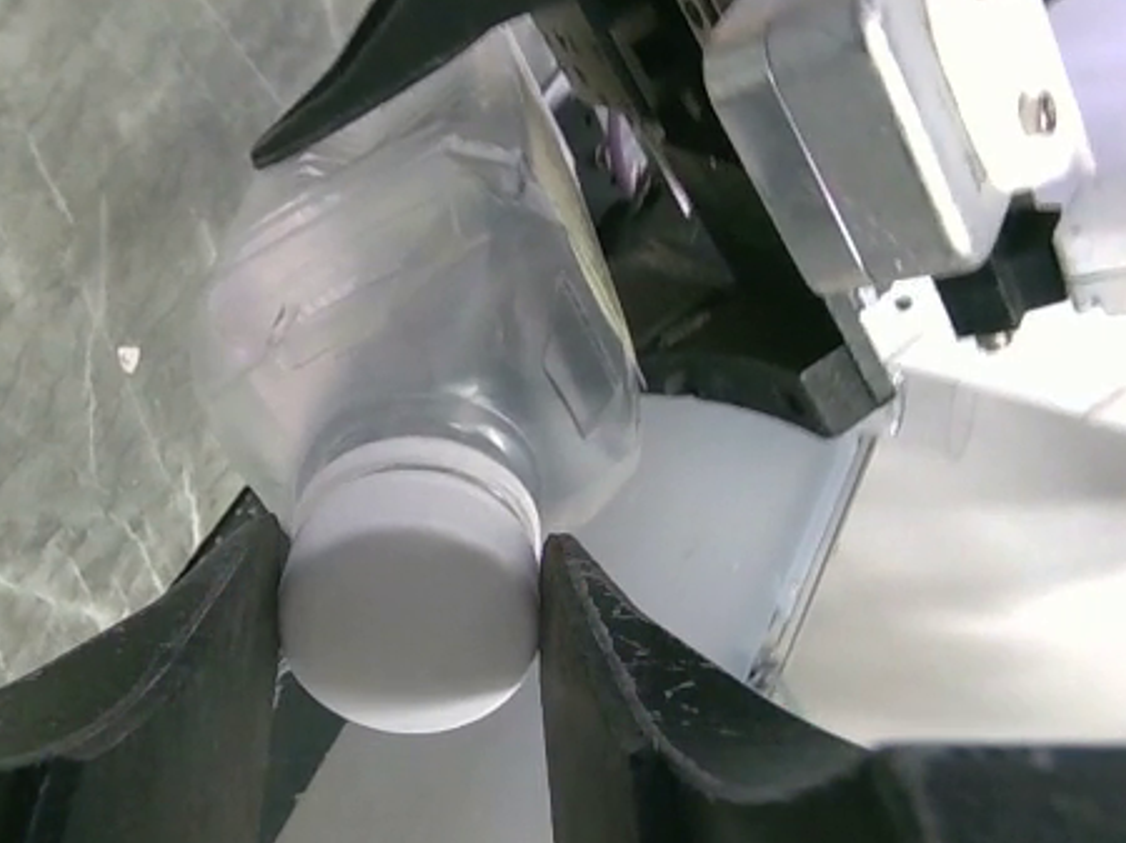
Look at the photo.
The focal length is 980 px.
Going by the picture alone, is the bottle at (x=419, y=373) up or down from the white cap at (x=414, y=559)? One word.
up
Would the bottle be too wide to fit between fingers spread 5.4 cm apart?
yep
